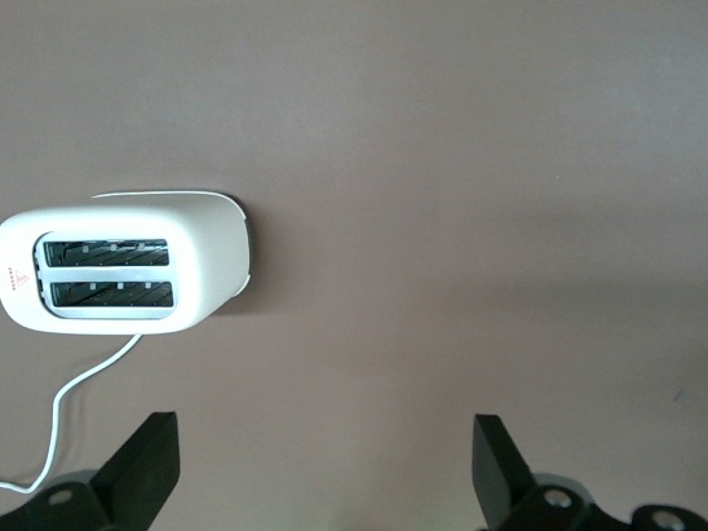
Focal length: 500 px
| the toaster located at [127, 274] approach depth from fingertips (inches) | 13.7 |
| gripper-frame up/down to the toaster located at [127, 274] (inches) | 0.5 up |
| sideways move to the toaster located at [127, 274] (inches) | 8.8 left |
